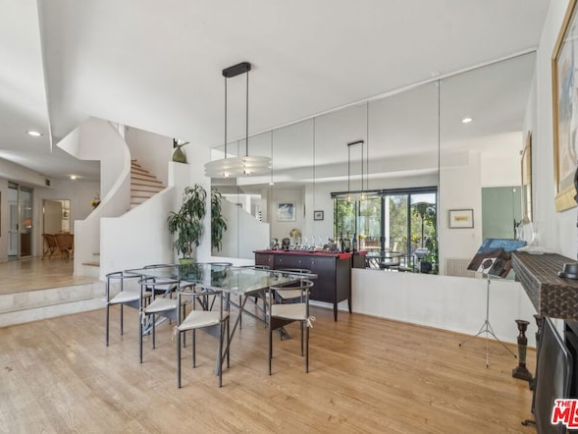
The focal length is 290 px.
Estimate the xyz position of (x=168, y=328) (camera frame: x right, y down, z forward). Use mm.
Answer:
(-1580, 1456, 3821)

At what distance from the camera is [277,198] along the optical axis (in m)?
5.40

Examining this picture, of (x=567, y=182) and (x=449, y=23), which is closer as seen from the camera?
(x=567, y=182)

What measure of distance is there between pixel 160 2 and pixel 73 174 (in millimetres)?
9042

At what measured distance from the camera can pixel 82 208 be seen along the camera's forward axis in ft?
34.1

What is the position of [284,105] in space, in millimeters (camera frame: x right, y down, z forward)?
(-74, -1641, 4316)

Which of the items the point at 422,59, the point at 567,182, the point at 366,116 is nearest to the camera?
the point at 567,182

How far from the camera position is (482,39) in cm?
279

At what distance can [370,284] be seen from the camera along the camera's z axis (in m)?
4.20

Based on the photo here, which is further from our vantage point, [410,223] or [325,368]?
[410,223]

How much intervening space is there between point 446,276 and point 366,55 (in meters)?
2.71

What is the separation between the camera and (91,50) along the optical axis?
2877 mm

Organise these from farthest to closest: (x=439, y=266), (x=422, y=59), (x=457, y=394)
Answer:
(x=439, y=266) > (x=422, y=59) > (x=457, y=394)

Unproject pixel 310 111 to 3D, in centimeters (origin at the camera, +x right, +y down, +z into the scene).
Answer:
(33, -164, 456)

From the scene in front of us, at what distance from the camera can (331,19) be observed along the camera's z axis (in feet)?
8.07

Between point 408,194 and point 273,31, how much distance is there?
302cm

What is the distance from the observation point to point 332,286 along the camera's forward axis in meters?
4.02

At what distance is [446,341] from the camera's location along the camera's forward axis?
326 cm

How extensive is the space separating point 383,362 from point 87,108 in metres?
5.04

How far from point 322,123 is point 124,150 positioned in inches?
207

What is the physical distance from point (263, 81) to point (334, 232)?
2.52 metres

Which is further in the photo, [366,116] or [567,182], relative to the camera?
[366,116]

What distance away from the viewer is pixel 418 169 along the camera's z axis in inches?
179
